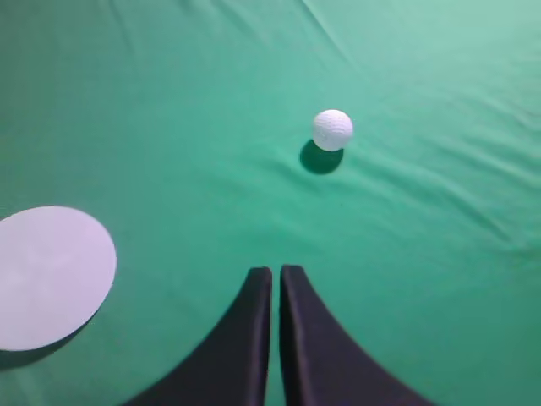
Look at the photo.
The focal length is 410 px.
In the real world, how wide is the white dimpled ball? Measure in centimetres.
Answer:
3.5 cm
